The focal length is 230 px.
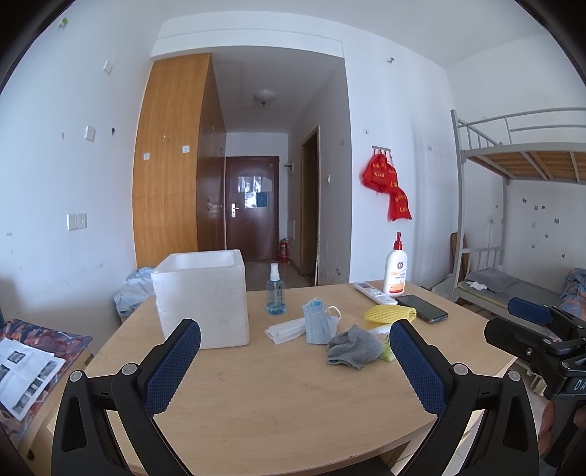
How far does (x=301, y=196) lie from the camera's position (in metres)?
3.279

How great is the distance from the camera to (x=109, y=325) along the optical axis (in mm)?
1054

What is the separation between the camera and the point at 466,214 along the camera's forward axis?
206.2cm

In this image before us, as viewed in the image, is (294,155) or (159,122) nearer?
(159,122)

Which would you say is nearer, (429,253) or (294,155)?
(429,253)

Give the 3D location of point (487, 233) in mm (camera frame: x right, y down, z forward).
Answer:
(2126, -243, 1795)

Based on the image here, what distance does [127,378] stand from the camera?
55 millimetres

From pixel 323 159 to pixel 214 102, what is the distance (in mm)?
1425

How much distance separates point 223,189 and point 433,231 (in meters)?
3.405

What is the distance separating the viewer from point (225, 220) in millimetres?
4084

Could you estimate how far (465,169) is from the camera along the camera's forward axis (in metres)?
1.958

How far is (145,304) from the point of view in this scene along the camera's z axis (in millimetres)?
569

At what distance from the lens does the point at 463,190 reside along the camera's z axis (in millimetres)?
1288

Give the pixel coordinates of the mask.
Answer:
[318, 322]

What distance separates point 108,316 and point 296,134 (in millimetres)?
3572

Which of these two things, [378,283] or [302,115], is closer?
[378,283]

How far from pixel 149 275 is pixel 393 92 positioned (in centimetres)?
281.0

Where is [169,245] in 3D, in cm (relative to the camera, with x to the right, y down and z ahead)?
(-101.9, -7.8, 163.7)
